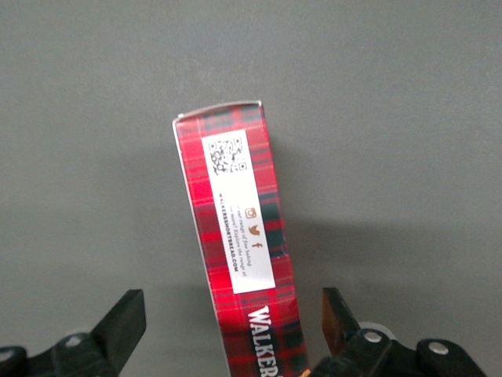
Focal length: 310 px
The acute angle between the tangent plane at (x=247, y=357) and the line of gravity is 86°.
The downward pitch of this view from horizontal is 84°.
